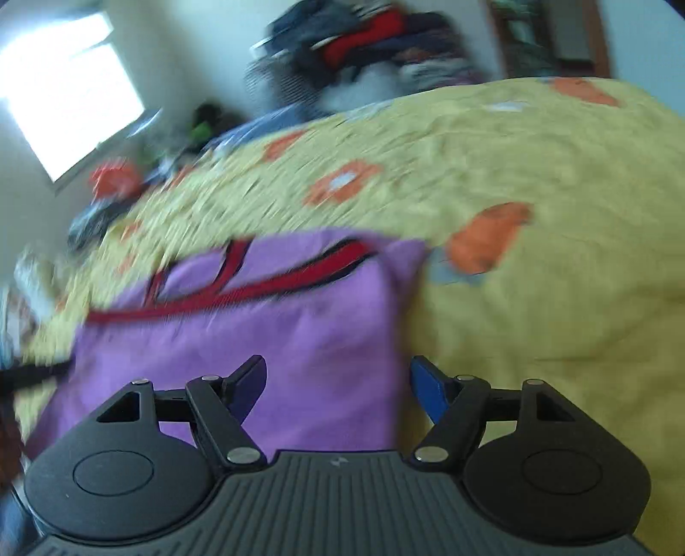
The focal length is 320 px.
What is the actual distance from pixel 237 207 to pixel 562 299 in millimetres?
433

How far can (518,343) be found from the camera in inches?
5.89

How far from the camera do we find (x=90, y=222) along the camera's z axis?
3.364ft

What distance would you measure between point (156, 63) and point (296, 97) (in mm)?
1781

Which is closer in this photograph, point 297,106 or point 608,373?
point 608,373

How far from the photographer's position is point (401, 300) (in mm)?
201

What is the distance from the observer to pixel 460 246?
8.58 inches

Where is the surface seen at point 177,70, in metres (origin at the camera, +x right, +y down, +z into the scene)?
(-1.593, -2.118, 2.290)

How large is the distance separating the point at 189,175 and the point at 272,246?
2.225ft

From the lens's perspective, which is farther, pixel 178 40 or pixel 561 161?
pixel 178 40

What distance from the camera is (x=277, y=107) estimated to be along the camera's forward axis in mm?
1734

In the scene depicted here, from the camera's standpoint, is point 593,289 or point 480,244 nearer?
point 593,289

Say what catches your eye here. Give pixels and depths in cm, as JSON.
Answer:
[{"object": "bedspread", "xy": [535, 278], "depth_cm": 17.1}]

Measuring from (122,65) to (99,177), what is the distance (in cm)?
155.4

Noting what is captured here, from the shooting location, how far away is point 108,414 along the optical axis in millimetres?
64

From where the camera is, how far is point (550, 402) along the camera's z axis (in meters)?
0.072

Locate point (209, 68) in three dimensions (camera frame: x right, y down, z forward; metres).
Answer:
(-1.217, -2.035, 2.287)

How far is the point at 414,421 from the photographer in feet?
0.464
